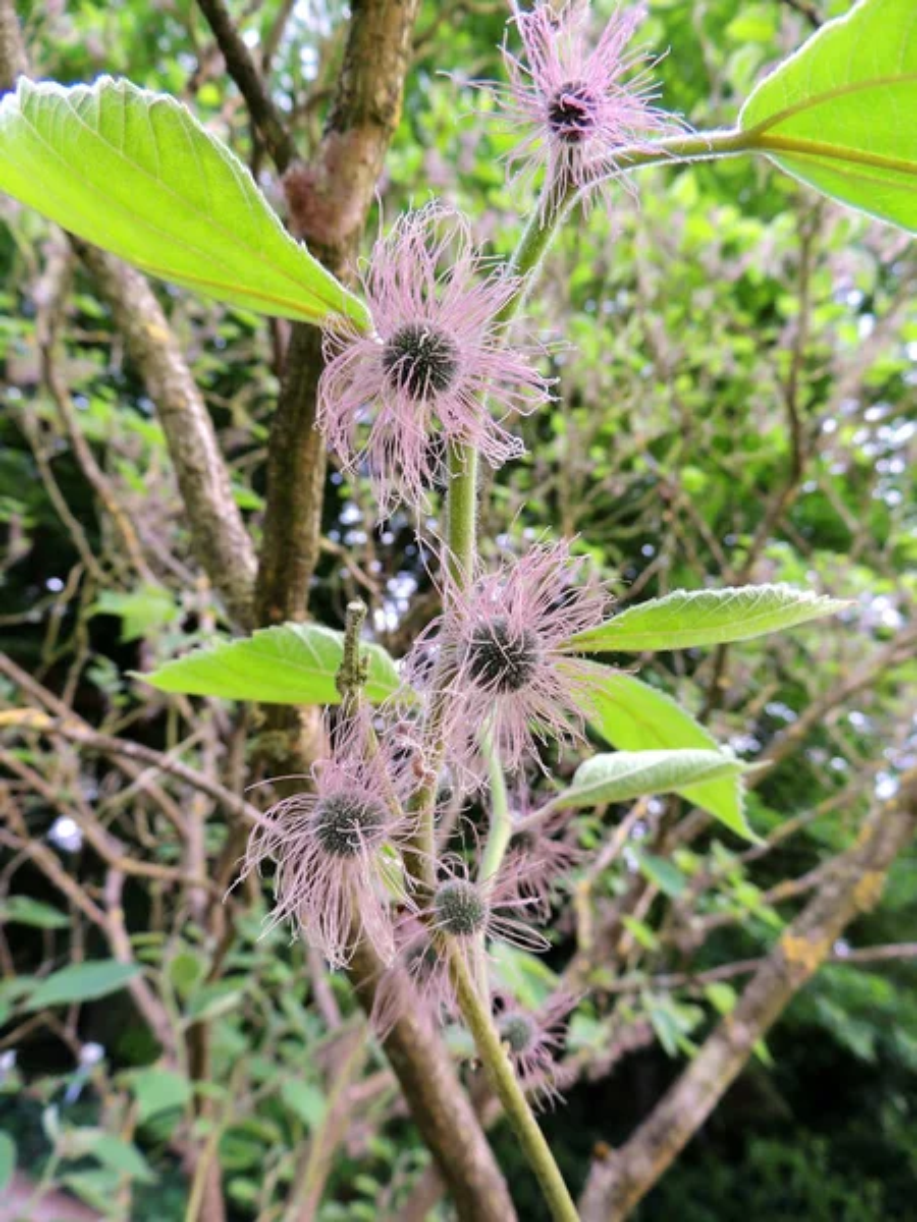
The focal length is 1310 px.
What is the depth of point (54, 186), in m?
0.177
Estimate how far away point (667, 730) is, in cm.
23.8
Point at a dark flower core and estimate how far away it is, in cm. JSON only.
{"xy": [420, 361], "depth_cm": 18.5}
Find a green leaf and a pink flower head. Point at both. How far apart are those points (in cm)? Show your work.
Green leaf: pixel (706, 620), depth: about 18.2 cm
Pink flower head: pixel (424, 361), depth: about 18.5 cm
Offset in the image plane: about 5.4 cm
Depth offset = 18.5 - 18.2 = 0.3 cm
Total distance = sqrt(offset in the image plane^2 + depth offset^2) = sqrt(5.4^2 + 0.3^2) = 5.4 cm
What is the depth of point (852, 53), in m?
0.179
